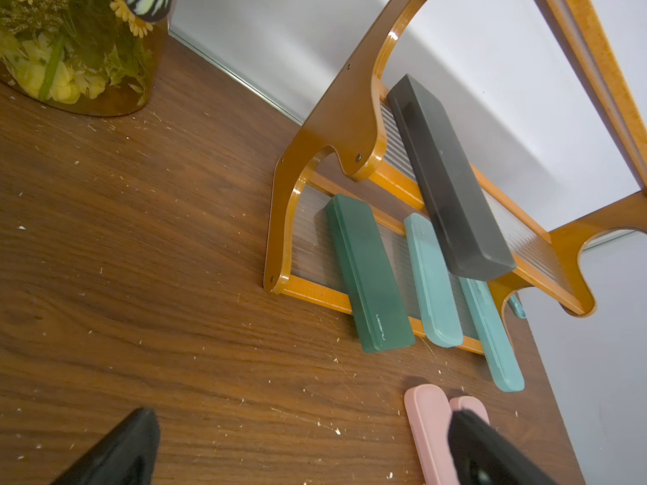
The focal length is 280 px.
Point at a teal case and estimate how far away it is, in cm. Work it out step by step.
Pixel: (380, 312)
Edge pixels: (345, 195), (390, 349)
Apparent size = √((390 − 345)² + (349 − 195)²) = 160 px
True size ≈ 19.3 cm
Distance from the camera = focal length × true size / apparent size = 280 × 19.3 / 160 = 33.8 cm
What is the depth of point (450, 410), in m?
0.376
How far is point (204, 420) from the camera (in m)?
0.226
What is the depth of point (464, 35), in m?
0.414
